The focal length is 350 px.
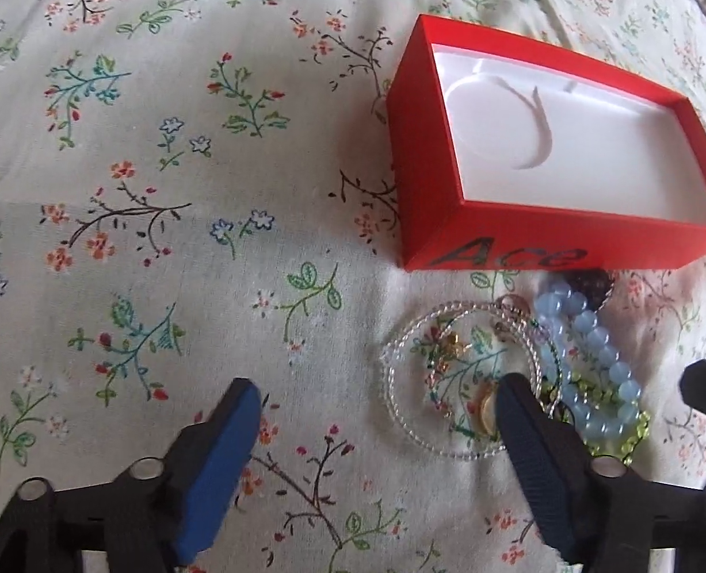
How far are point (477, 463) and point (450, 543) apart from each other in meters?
0.036

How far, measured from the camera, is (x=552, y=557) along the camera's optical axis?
0.146m

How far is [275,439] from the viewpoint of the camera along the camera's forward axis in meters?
0.144

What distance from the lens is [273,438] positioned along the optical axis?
0.143 m

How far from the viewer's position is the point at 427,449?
0.511 feet

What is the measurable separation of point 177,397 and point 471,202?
4.62 inches

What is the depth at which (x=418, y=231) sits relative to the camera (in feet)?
0.511

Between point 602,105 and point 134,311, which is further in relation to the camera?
point 602,105

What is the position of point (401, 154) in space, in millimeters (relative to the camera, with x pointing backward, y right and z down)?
(-173, 20, -56)

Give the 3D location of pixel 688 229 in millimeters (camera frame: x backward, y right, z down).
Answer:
(-142, 147, -23)

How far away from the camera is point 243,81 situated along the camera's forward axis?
6.92 inches

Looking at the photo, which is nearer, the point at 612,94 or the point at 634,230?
the point at 634,230

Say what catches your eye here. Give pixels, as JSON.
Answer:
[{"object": "blue bead bracelet", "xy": [599, 345]}, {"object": "clear bead bracelet", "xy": [409, 414]}]

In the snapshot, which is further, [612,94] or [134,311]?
[612,94]

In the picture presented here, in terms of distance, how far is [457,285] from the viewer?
0.178m

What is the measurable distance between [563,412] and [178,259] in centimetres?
17.7

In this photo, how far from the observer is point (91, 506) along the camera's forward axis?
60 millimetres

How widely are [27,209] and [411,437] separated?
18.3 cm
